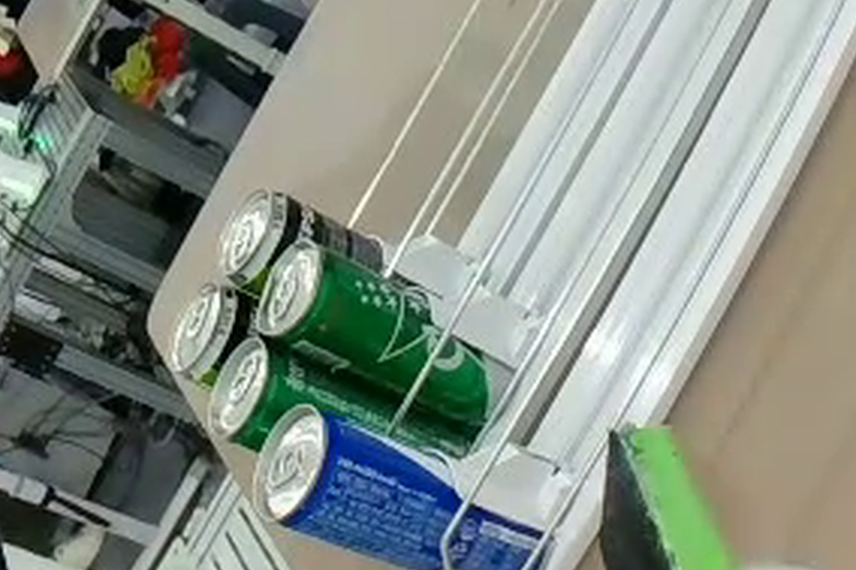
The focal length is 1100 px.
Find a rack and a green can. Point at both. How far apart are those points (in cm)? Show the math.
Rack: pixel (583, 260), depth ≈ 56.8 cm
Green can: pixel (342, 315), depth ≈ 50.6 cm
Gap across the image ≈ 12.8 cm
Depth gap = 56.8 - 50.6 = 6.2 cm
Total distance = √(gap across the image² + depth gap²) = √(12.8² + 6.2²) = 14.2 cm
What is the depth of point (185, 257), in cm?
108.6
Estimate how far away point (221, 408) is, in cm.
52.5
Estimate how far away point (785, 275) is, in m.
0.454
